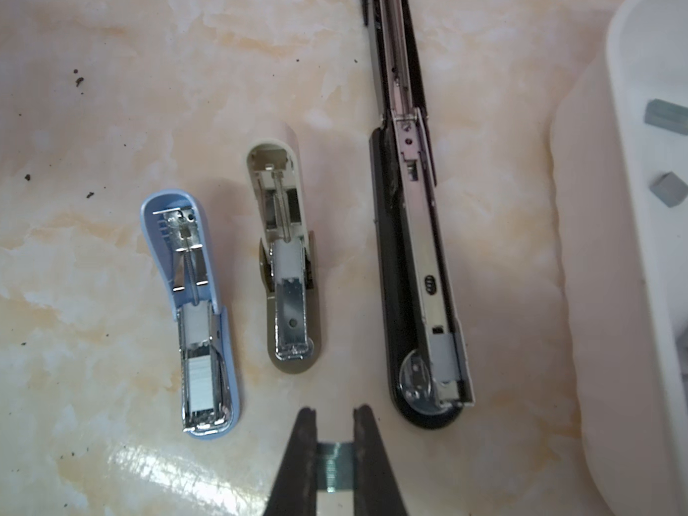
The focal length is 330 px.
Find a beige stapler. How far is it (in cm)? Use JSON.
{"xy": [286, 258], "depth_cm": 16.3}
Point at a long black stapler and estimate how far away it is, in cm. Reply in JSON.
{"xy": [414, 247], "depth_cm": 15.6}
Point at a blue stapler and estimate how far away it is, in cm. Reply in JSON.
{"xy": [193, 320], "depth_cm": 16.4}
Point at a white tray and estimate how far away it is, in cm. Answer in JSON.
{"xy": [610, 41], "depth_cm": 14.2}
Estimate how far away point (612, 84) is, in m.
0.136
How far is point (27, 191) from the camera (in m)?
0.200
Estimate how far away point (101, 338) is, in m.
0.177
